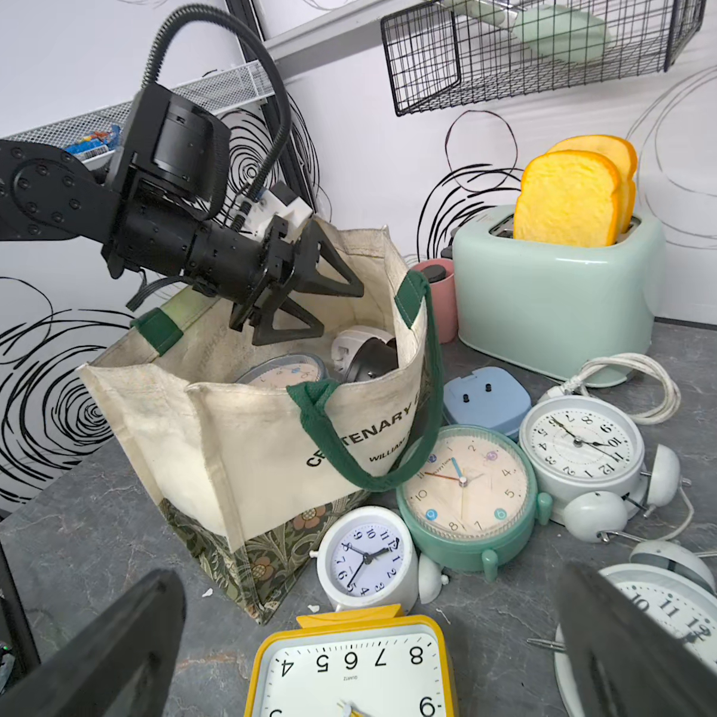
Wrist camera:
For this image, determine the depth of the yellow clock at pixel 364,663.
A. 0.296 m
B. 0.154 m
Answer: A
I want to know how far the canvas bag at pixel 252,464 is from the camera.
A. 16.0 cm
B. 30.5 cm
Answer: B
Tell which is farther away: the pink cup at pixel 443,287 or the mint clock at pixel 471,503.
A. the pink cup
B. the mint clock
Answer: A
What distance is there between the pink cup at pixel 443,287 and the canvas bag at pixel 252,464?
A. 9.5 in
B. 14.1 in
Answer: B
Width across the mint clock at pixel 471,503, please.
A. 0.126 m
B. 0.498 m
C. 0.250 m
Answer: A
